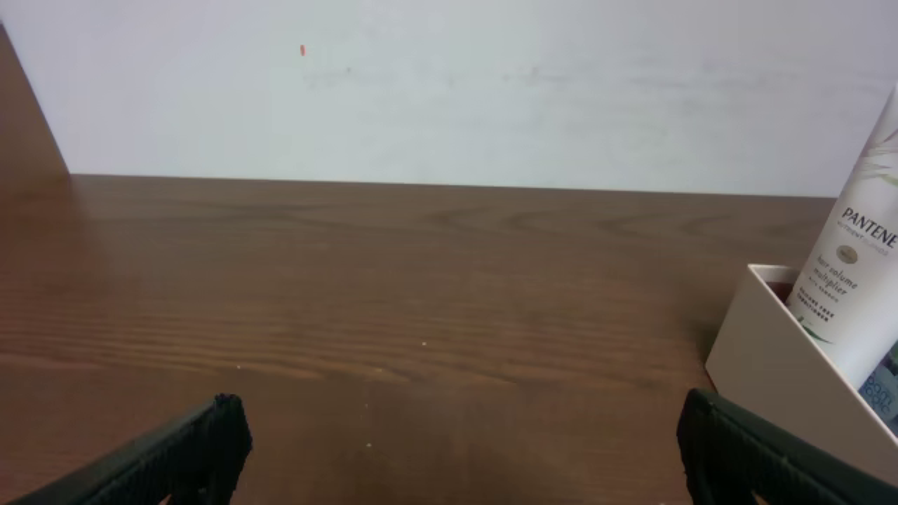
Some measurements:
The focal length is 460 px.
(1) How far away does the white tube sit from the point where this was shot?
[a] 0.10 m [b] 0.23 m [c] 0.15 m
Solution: b
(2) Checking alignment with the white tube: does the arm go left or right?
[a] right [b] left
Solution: a
